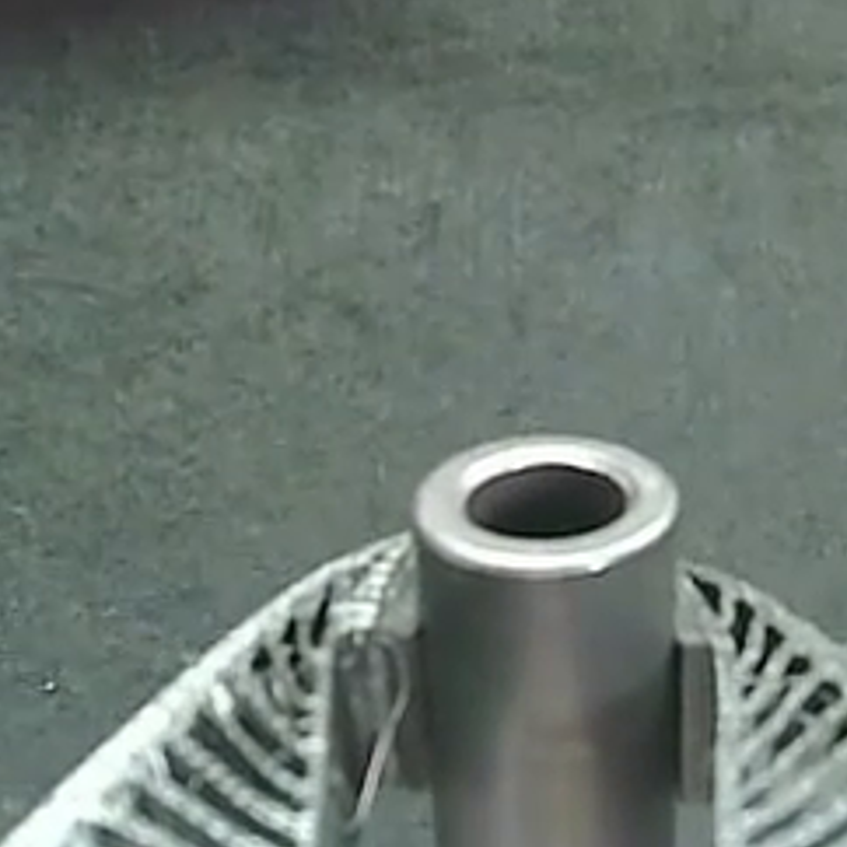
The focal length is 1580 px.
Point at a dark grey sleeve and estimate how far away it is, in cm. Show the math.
Position in the image: (544, 733)
Edges: (411, 701), (684, 701)
Apparent size = 684 - 411 = 273 px
True size ~ 2.1 cm
Depth = focal length * true size / apparent size = 1580 * 2.1 / 273 = 12.2 cm
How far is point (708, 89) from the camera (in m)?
0.307
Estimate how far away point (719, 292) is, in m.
0.290
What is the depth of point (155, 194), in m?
0.275
